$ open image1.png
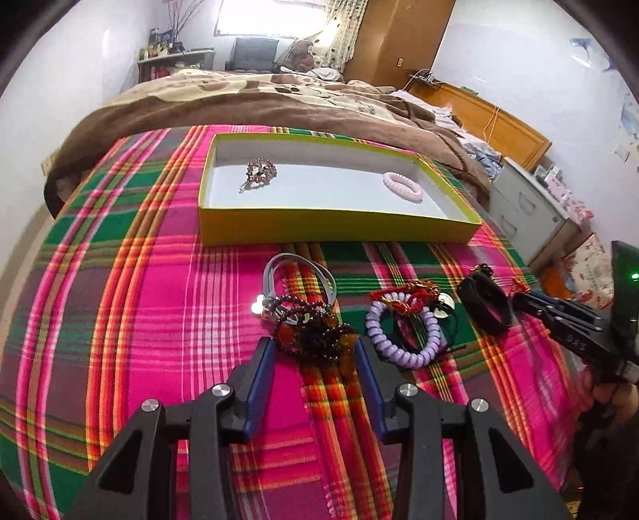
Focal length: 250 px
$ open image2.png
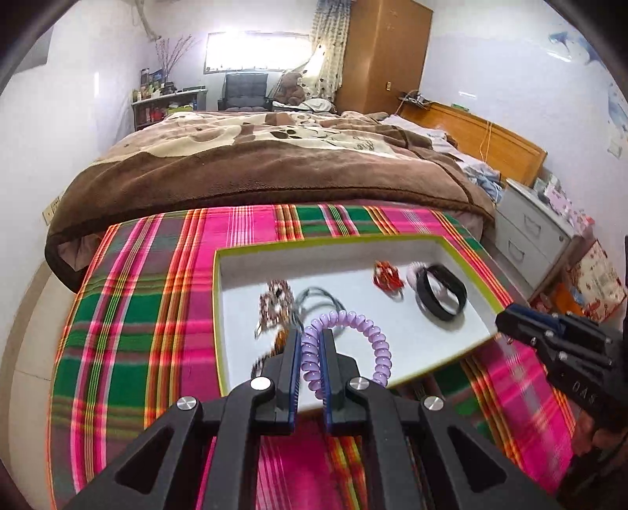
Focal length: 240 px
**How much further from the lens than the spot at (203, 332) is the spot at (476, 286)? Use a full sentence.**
The depth of the spot at (476, 286) exceeds that of the spot at (203, 332) by 5.7 cm.

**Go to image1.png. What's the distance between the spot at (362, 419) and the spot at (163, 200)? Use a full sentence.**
From the spot at (362, 419) to the spot at (163, 200) it is 23.1 cm.

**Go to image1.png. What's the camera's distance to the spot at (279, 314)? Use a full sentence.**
Measured from the camera, the spot at (279, 314) is 13.2 cm away.

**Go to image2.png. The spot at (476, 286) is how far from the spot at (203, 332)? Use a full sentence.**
The spot at (476, 286) lies at a distance from the spot at (203, 332) of about 29.7 cm.

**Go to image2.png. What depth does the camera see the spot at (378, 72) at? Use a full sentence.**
The spot at (378, 72) has a depth from the camera of 151.7 cm.

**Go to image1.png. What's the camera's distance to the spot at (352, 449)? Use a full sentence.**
The camera's distance to the spot at (352, 449) comes out to 10.3 cm.

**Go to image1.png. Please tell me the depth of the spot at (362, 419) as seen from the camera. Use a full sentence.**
The camera is separated from the spot at (362, 419) by 11.5 cm.

